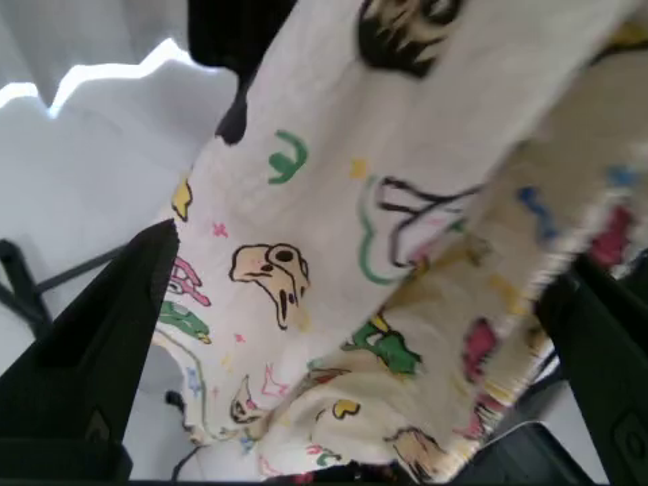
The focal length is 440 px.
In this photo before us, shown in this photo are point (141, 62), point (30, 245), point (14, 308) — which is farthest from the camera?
point (141, 62)

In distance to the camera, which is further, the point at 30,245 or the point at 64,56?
the point at 64,56

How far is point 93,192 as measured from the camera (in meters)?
0.99

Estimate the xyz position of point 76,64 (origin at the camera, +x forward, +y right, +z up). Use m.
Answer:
(1.085, -0.628, 0.454)

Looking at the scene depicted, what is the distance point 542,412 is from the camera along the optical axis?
37.2cm

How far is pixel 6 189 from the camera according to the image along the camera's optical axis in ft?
3.09

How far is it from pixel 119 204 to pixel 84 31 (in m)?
0.45

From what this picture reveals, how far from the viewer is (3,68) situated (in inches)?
38.95

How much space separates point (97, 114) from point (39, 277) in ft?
1.45

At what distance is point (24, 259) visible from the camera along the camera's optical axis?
2.912 feet

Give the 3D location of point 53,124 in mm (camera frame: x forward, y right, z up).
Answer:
(1033, -654, 286)

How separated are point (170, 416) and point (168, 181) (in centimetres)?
53.3

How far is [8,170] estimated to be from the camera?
96.1 cm

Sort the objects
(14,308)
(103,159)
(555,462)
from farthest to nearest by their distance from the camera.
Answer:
1. (103,159)
2. (14,308)
3. (555,462)

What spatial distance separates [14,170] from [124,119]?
27.7 cm

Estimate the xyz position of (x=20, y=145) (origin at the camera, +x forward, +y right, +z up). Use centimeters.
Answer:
(99.2, -70.6, 22.8)

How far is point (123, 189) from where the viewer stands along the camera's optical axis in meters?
1.01

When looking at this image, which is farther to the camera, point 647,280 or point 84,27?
point 84,27

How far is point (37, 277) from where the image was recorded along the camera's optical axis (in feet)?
2.88

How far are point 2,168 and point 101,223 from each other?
0.26 m

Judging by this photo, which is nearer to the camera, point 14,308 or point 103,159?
point 14,308

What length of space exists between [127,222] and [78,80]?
42.8 centimetres

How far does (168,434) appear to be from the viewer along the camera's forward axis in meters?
0.81
